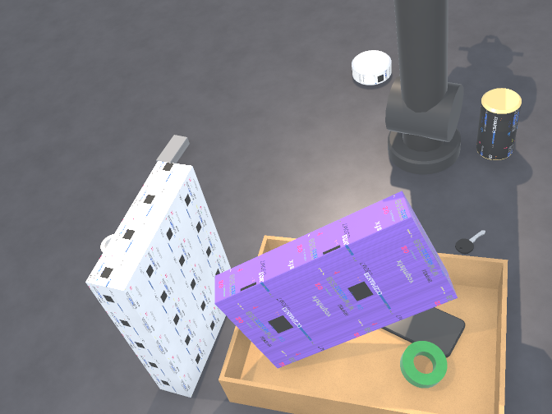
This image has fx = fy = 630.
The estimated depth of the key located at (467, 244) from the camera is 105 cm.
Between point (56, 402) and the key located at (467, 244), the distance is 72 cm.
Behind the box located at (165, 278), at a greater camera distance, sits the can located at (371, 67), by 52 cm.
